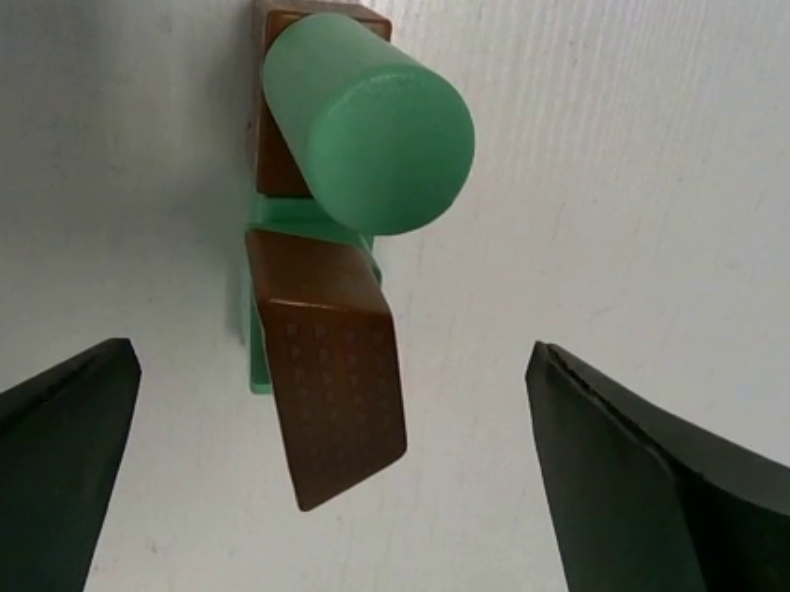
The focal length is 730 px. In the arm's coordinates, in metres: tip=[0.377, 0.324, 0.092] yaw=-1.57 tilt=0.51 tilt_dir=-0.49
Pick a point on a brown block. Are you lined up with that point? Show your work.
Brown block: pixel (322, 307)
Where the gripper would land: (331, 357)
Gap right in the image ~ -0.004 m
Gap up in the image ~ 0.018 m
Image right, in the arm's axes = (cos(yaw), sin(yaw)) = (cos(-1.57), sin(-1.57)) = (0.001, -1.000)
Image up, in the arm's axes = (-sin(yaw), cos(yaw)) = (1.000, 0.001)
Move = gap right * image right + gap up * image up = -0.004 * (0.001, -1.000) + 0.018 * (1.000, 0.001) = (0.018, 0.004) m
New position = tip + move = (0.377, 0.324) + (0.018, 0.004) = (0.395, 0.328) m
Distance to move = sqrt(0.018**2 + 0.004**2) = 0.018 m
Lined up (within 0.02 m)? 0.018 < 0.02, so yes
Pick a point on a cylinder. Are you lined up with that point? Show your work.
Cylinder: pixel (376, 129)
Where the gripper would land: (331, 357)
Gap right in the image ~ 0.005 m
Gap up in the image ~ 0.050 m
Image right, in the arm's axes = (cos(yaw), sin(yaw)) = (cos(-1.57), sin(-1.57)) = (0.001, -1.000)
Image up, in the arm's axes = (-sin(yaw), cos(yaw)) = (1.000, 0.001)
Move = gap right * image right + gap up * image up = 0.005 * (0.001, -1.000) + 0.050 * (1.000, 0.001) = (0.050, -0.005) m
New position = tip + move = (0.377, 0.324) + (0.050, -0.005) = (0.427, 0.319) m
Distance to move = sqrt(0.050**2 + (-0.005)**2) = 0.050 m
Lined up (within 0.02 m)? 0.050 >= 0.02, so no
